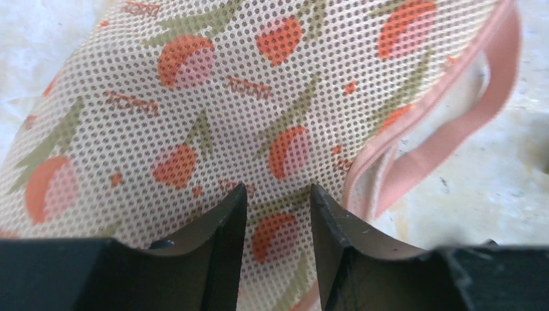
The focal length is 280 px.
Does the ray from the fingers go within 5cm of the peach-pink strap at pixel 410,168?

No

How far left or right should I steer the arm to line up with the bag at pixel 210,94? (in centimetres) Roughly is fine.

3cm left

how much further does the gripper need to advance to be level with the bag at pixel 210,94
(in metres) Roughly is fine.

0.02m

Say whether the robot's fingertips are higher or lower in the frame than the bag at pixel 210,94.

Lower

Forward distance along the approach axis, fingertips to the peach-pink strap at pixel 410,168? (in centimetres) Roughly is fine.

3cm

